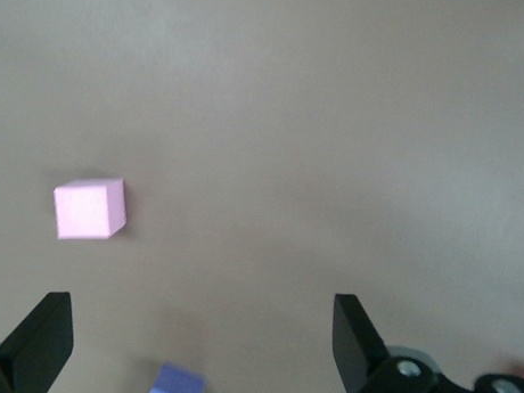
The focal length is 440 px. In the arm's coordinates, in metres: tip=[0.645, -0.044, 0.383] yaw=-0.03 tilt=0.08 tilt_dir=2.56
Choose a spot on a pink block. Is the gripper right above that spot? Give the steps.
Pink block: at (88, 204)
Going straight down, the gripper lands at: (244, 187)
Gap right in the image ≈ -0.179 m
Gap up in the image ≈ -0.011 m
Image right, in the arm's axes = (cos(yaw), sin(yaw)) = (cos(-0.03), sin(-0.03)) = (1.000, -0.030)
Image up, in the arm's axes = (-sin(yaw), cos(yaw)) = (0.030, 1.000)
Move = gap right · image right + gap up · image up = -0.179 · (1.000, -0.030) + (-0.011) · (0.030, 1.000) = (-0.179, -0.006) m
Goal = tip + move = (0.645, -0.044) + (-0.179, -0.006) = (0.466, -0.050) m
Length of the move = √((-0.179)² + (-0.006)²) = 0.179 m
Lined up (within 0.02 m)? 0.179 ≥ 0.02, so no
